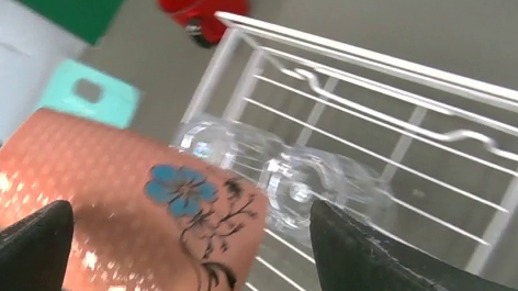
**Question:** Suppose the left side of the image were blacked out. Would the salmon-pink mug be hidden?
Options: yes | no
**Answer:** yes

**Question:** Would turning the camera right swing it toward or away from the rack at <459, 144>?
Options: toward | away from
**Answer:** toward

